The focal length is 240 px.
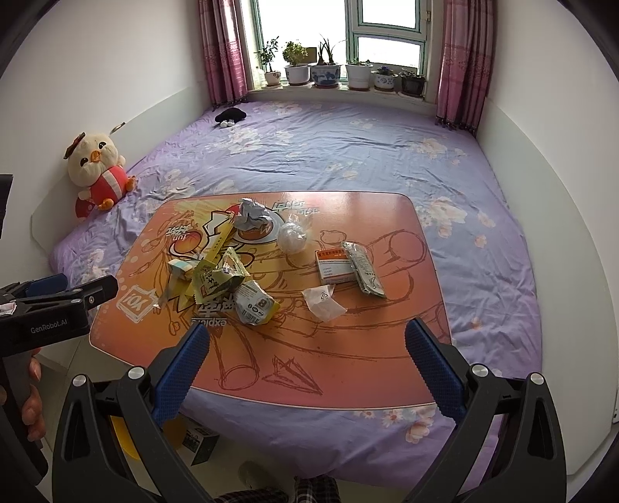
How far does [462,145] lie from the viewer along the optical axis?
110.5 centimetres

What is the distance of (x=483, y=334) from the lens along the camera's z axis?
0.462 metres

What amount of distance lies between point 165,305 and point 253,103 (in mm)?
1915

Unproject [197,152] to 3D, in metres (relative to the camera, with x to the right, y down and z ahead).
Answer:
(-0.671, -0.614, 1.213)

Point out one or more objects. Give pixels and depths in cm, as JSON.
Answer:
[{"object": "white wrapper", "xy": [323, 302], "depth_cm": 26.9}]

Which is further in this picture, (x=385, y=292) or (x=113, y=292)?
(x=385, y=292)

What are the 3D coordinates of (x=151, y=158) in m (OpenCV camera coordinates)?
(-1.047, -0.644, 1.227)

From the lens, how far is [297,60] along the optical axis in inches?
54.55

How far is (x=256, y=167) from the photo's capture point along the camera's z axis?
103.2 centimetres

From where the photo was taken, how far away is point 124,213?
0.867m

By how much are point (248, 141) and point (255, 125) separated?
0.246m

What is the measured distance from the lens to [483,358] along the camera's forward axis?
1.397 ft

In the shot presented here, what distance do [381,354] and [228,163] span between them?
112.4 centimetres

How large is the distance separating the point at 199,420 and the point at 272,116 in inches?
67.78

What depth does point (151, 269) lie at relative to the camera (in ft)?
1.181

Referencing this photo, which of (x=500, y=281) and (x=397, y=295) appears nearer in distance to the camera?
(x=397, y=295)

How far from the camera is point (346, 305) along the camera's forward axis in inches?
11.69

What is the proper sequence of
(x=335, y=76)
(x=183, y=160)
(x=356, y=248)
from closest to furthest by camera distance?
(x=356, y=248) → (x=183, y=160) → (x=335, y=76)
